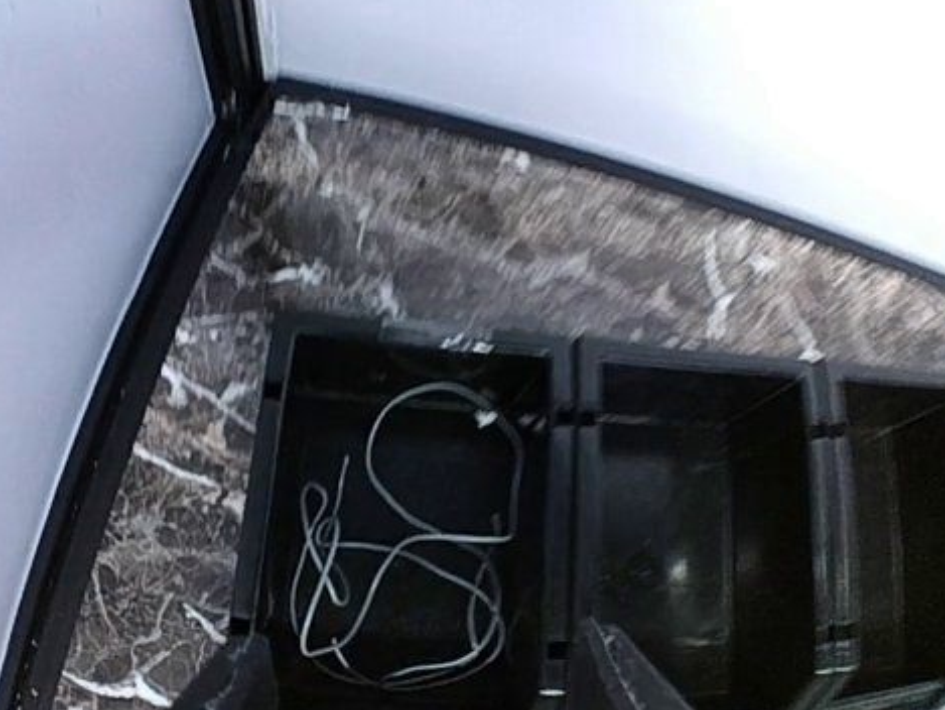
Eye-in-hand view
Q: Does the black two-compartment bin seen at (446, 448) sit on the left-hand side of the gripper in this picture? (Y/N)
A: N
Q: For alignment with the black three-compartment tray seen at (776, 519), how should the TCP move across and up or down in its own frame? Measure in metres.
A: It's 0.167 metres right and 0.119 metres down in the gripper's frame.
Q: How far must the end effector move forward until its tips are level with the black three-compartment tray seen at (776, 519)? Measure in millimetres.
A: 151 millimetres forward.
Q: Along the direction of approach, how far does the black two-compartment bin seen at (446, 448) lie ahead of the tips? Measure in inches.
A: Looks like 8.2 inches.
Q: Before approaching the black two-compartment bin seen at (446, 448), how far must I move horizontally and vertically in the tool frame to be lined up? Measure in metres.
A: Aligning the claw with the black two-compartment bin seen at (446, 448) in the end effector's frame takes 0.015 metres right and 0.112 metres down.
